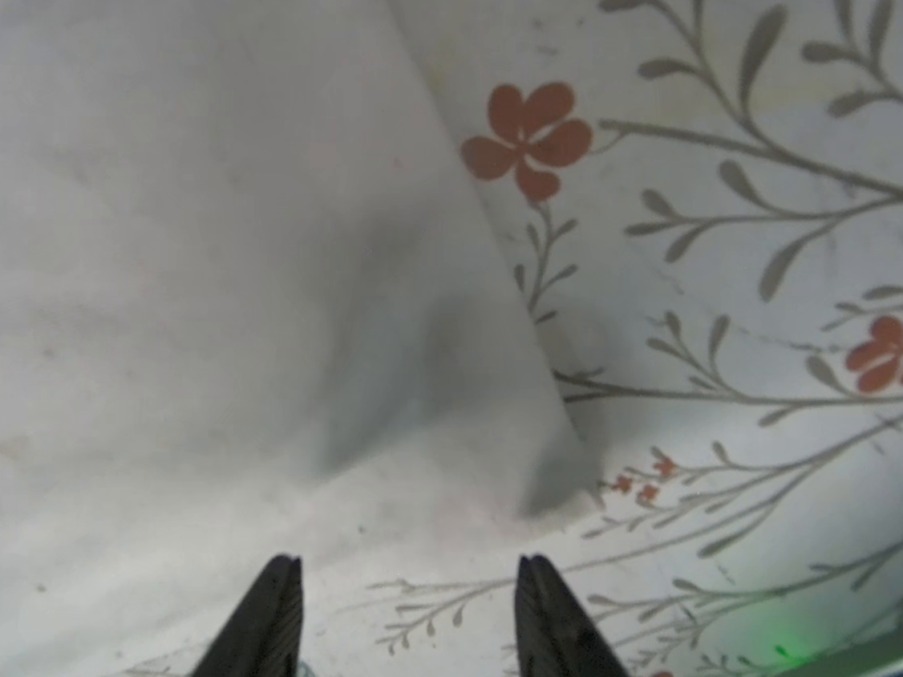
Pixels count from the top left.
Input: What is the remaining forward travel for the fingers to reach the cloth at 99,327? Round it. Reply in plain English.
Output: Depth-wise, along the approach, the cloth at 99,327 lies in front of the fingers by 3 centimetres.
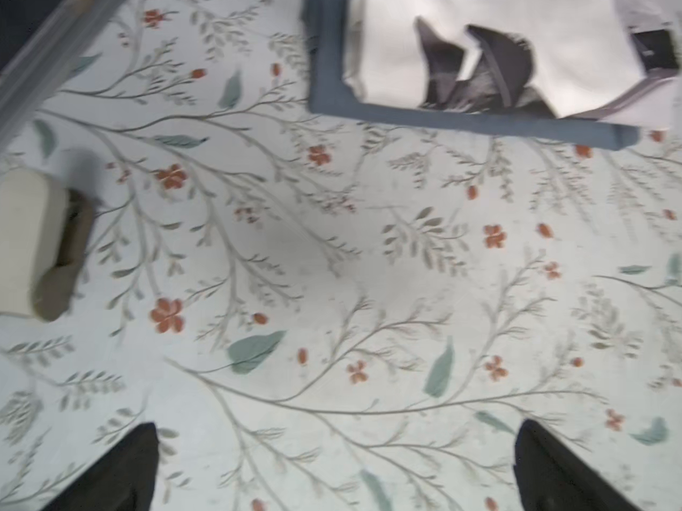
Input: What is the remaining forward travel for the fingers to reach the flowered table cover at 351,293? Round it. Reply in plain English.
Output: Depth-wise, along the approach, the flowered table cover at 351,293 lies in front of the fingers by 12 centimetres.
